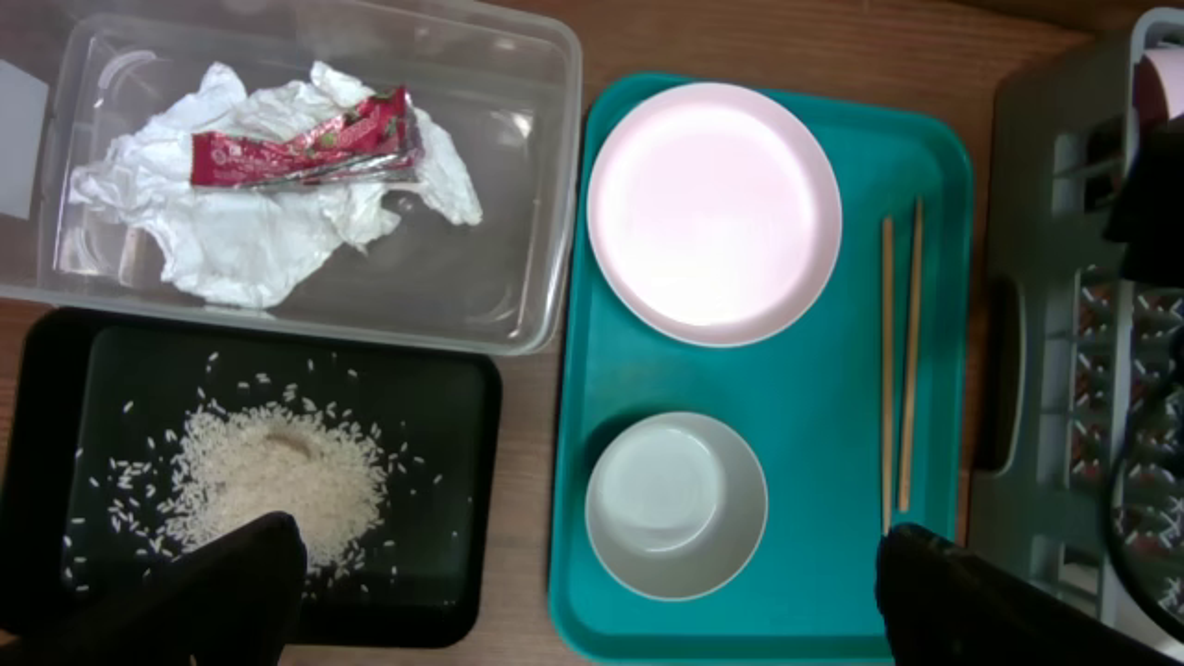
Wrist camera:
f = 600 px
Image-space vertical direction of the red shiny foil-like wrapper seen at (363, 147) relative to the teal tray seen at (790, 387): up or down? up
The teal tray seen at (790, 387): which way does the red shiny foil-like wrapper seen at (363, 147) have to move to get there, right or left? right
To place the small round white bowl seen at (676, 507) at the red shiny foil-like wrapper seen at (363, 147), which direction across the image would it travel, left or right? left
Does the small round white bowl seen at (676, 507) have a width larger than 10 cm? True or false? true
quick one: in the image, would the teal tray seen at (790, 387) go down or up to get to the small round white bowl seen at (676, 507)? down
